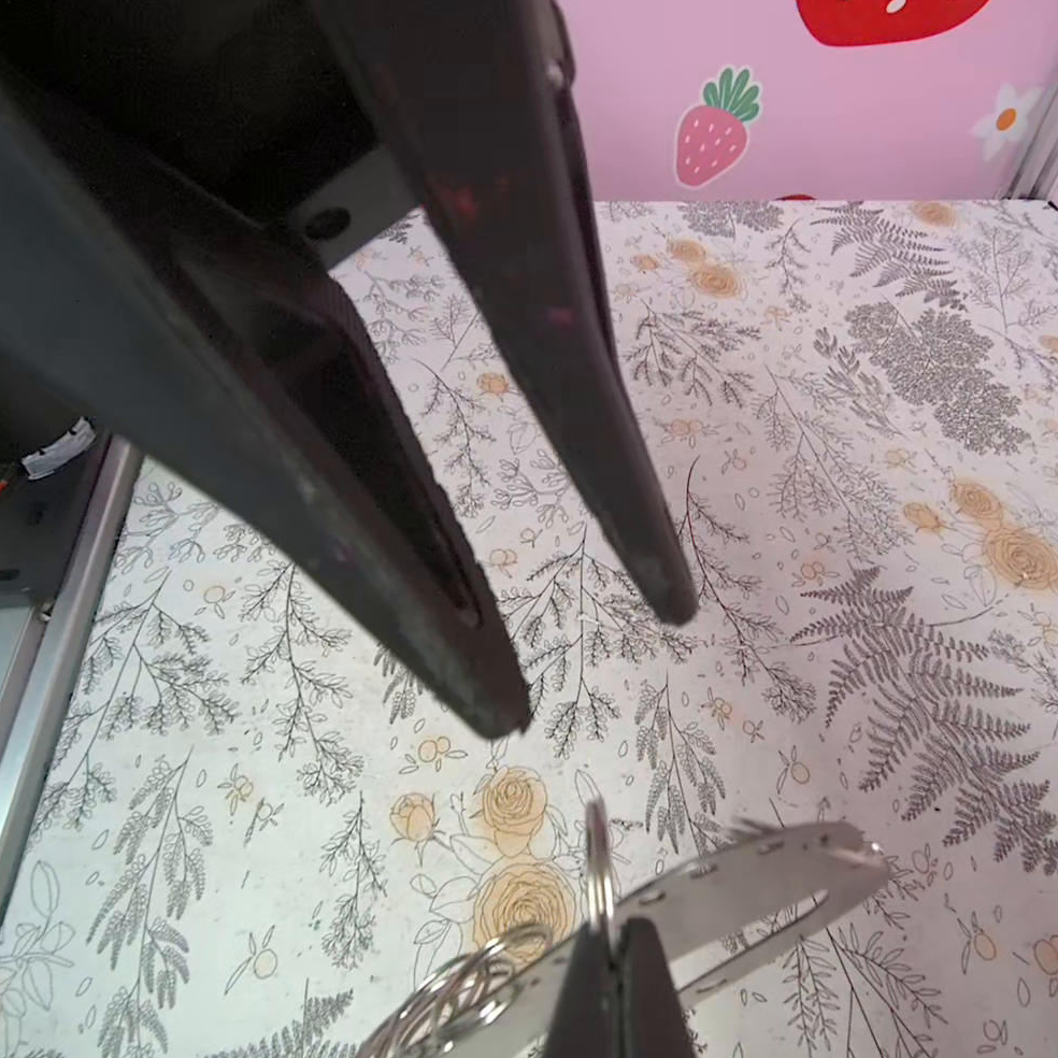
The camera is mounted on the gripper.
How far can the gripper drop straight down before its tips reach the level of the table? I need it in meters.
0.186
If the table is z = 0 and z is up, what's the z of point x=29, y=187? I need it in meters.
0.257
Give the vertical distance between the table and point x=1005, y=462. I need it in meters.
0.000
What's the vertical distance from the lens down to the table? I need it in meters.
0.291
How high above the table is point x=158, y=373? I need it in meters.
0.244
